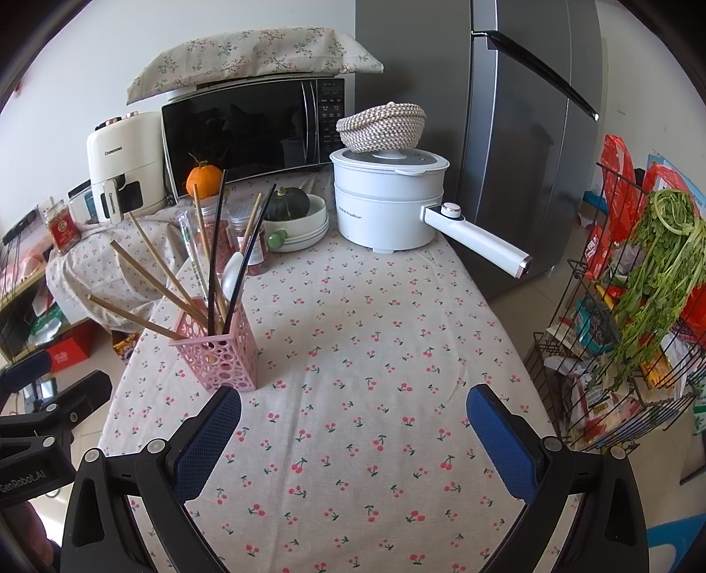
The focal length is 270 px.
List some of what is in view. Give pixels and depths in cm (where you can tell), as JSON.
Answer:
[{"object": "table", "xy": [375, 352], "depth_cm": 35.1}, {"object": "woven basket", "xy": [381, 125], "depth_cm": 39.2}, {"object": "white electric pot", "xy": [388, 202], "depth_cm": 44.0}, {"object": "grey fridge", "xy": [520, 145], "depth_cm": 47.7}, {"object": "wire rack", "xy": [618, 352]}, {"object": "white spoon", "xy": [231, 276], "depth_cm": 25.3}]

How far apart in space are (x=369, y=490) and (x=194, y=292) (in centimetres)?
42.9

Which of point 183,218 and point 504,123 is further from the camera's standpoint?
point 504,123

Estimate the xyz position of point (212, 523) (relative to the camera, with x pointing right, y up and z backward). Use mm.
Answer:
(-140, -211, -177)

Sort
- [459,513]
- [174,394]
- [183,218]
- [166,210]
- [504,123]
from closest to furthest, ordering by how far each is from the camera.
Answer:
[459,513] → [183,218] → [174,394] → [504,123] → [166,210]

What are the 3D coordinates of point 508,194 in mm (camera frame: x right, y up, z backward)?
(387, 291, -562)

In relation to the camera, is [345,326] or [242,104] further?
[242,104]

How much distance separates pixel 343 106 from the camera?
54.4 cm

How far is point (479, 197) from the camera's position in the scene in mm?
526

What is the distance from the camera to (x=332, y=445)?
0.842ft

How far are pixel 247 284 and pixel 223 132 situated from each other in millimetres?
374

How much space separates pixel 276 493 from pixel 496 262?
0.42 metres

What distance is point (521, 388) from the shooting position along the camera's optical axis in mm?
293

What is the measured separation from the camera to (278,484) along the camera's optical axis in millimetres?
221

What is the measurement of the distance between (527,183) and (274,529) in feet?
2.83

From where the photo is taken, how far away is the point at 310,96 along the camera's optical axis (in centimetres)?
49.1

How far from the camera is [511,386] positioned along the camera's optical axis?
0.30 metres

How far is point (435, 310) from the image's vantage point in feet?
1.34
